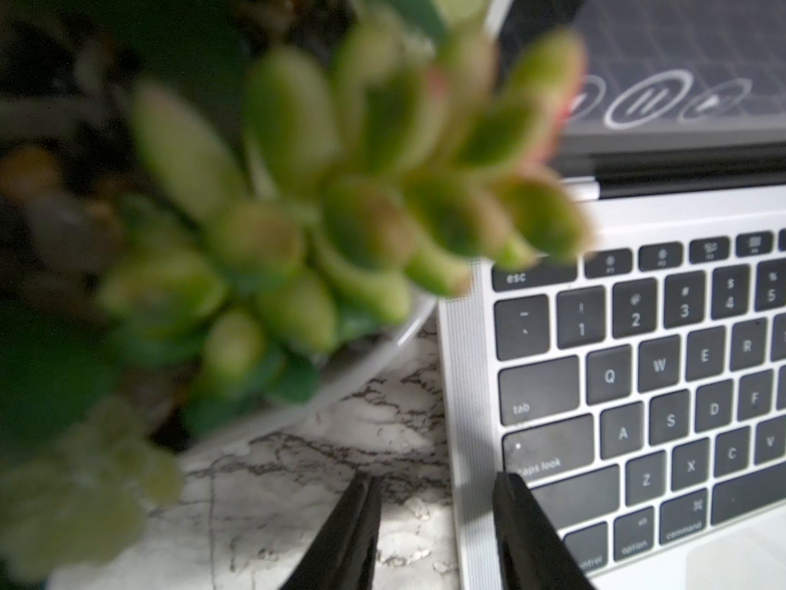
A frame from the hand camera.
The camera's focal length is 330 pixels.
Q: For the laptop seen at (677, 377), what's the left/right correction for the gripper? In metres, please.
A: Right 0.084 metres.
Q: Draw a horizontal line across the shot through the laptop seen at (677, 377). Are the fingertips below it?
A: Yes.
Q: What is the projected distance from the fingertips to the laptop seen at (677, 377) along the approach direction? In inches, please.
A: ~1.1 inches.
